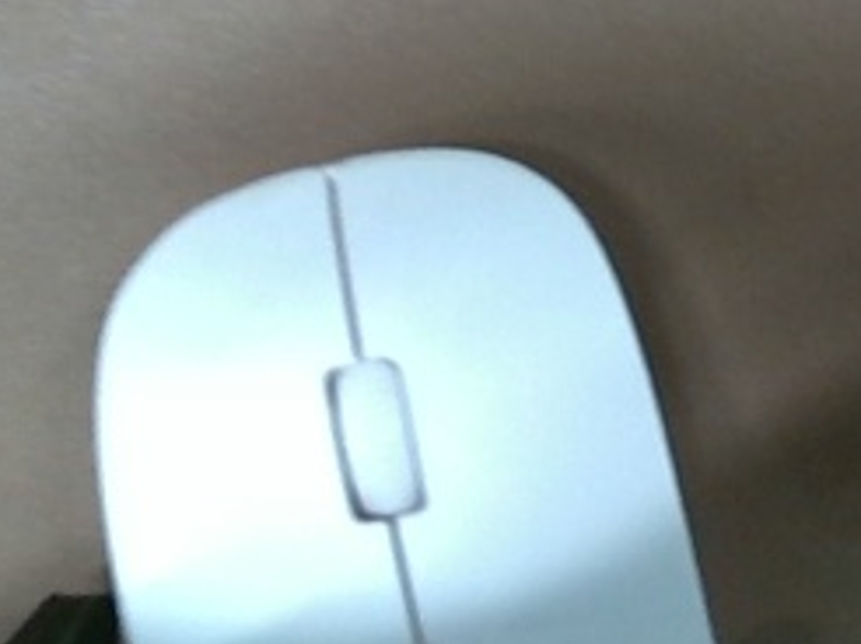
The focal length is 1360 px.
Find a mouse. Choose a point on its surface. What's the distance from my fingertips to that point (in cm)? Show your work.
Where the fingertips would meet: at (520, 633), depth ≈ 16.4 cm
Mouse: at (404, 558), depth ≈ 13.2 cm
Ahead = object depth − fingertip depth = 13.2 − 16.4 = -3.2 cm
Right of the fingertips ≈ -0.9 cm
Down from the fingertips ≈ -2.0 cm
Total distance = √(ahead² + right² + down²) = √((-3.2)² + (-0.9)² + (-2.0)²) = 3.9 cm
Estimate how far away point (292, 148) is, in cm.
15.0
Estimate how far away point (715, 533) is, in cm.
15.9
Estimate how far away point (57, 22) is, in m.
0.147
